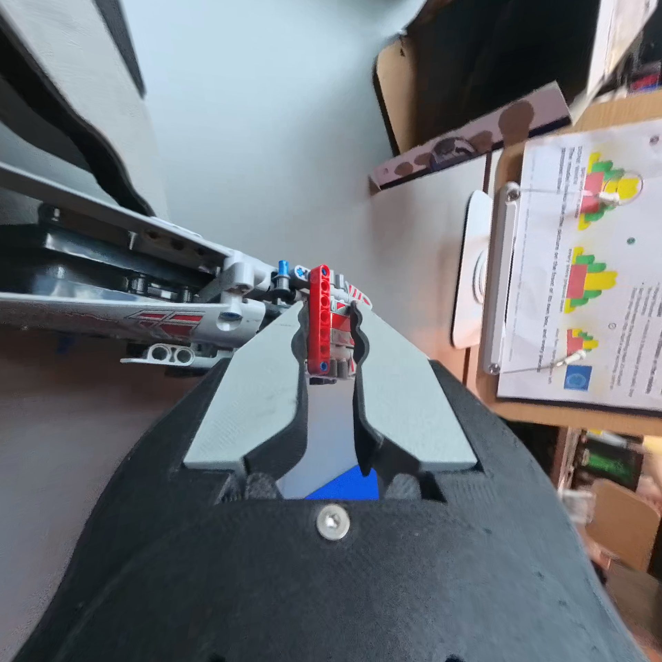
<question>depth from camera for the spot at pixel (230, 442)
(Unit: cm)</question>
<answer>6.7 cm</answer>
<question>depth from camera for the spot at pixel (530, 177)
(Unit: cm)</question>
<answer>28.5 cm</answer>
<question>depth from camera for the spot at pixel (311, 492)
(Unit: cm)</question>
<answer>26.4 cm</answer>
